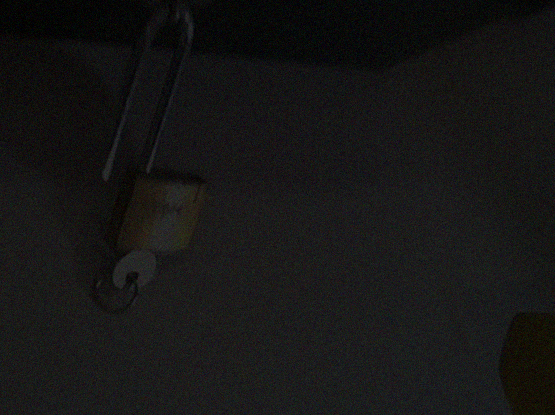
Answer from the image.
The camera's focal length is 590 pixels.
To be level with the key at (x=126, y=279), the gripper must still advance 0.09 m.
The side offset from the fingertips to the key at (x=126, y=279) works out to 0.03 m left.
